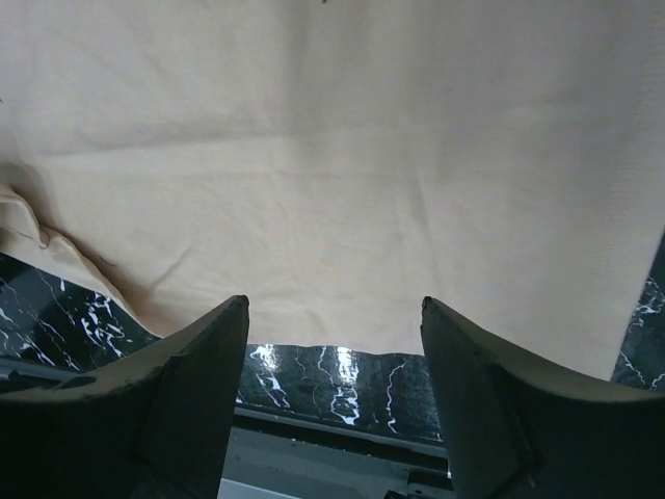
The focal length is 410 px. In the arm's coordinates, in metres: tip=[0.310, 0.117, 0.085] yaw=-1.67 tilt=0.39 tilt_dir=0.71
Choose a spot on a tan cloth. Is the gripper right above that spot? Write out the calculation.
Tan cloth: pixel (338, 161)
Going straight down, the gripper lands at: (376, 209)
Offset right in the picture ≈ -0.020 m
Offset up in the picture ≈ 0.024 m
Picture right, in the arm's axes = (cos(yaw), sin(yaw)) = (cos(-1.67), sin(-1.67)) = (-0.099, -0.995)
Picture up, in the arm's axes = (-sin(yaw), cos(yaw)) = (0.995, -0.099)
Move = offset right × picture right + offset up × picture up = -0.020 × (-0.099, -0.995) + 0.024 × (0.995, -0.099) = (0.026, 0.018) m
New position = tip + move = (0.310, 0.117) + (0.026, 0.018) = (0.336, 0.135) m
Length of the move = √(0.026² + 0.018²) = 0.032 m
Lined up (within 0.02 m)? 0.032 ≥ 0.02, so no
